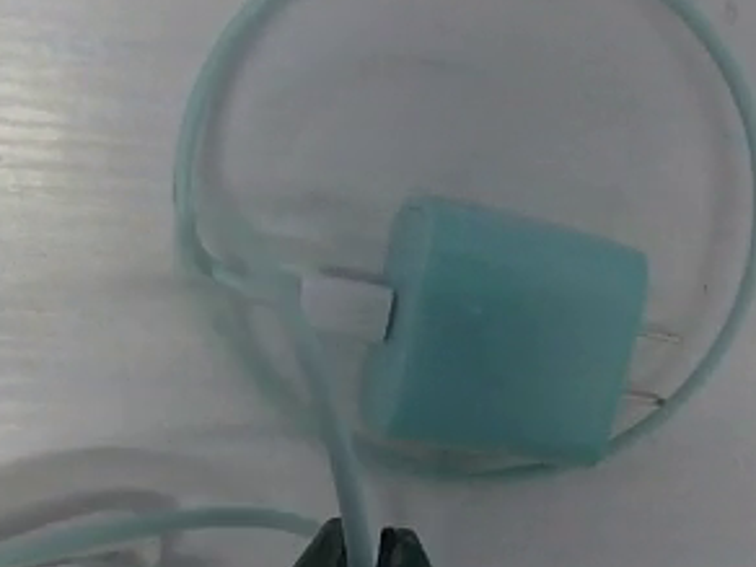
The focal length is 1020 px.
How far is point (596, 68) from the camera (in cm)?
19.2
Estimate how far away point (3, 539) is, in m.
0.187
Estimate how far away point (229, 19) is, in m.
0.175
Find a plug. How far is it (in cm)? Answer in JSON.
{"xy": [503, 355], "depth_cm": 17.8}
